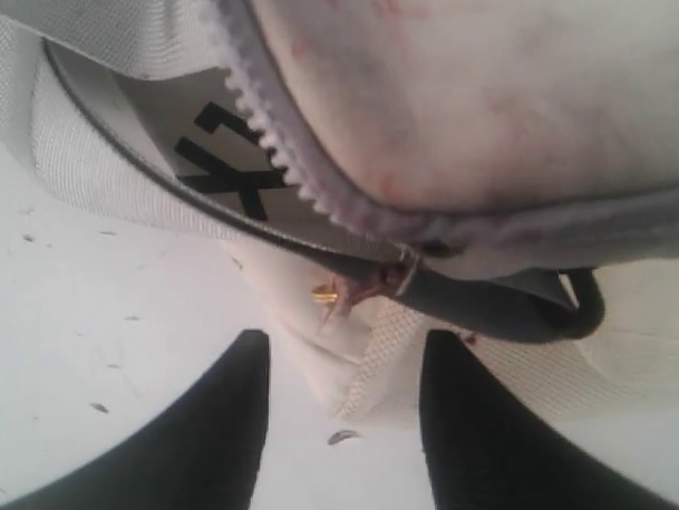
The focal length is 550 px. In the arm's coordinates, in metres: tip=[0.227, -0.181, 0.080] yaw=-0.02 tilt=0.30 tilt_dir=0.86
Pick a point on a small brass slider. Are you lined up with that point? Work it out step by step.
Small brass slider: at (329, 295)
Going straight down, the gripper lands at: (317, 301)
Error right in the picture ≈ 0.004 m
Error up in the picture ≈ 0.002 m
Picture right, in the arm's axes = (cos(yaw), sin(yaw)) = (cos(-0.02), sin(-0.02)) = (1.000, -0.020)
Picture up, in the arm's axes = (-sin(yaw), cos(yaw)) = (0.020, 1.000)
Move = error right × picture right + error up × picture up = 0.004 × (1.000, -0.020) + 0.002 × (0.020, 1.000) = (0.004, 0.002) m
Goal = tip + move = (0.227, -0.181) + (0.004, 0.002) = (0.231, -0.179) m
Length of the move = √(0.004² + 0.002²) = 0.004 m
Lined up (within 0.02 m)? 0.004 < 0.02, so yes
